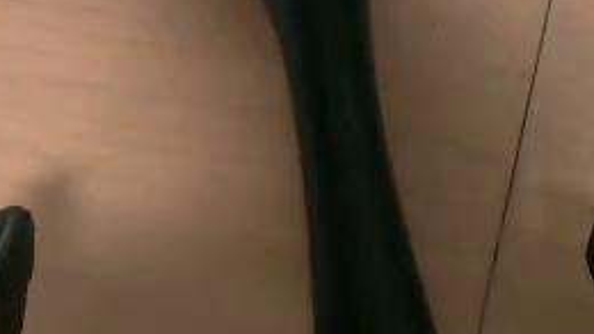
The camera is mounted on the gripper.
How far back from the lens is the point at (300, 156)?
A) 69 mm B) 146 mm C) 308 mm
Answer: B
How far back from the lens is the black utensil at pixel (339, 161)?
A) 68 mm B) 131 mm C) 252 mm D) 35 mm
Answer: B
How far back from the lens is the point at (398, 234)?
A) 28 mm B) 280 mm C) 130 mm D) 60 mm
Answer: C
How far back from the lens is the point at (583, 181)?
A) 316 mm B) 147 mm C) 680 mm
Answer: B
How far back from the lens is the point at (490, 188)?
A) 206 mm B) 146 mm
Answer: B
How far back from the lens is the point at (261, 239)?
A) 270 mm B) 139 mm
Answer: B
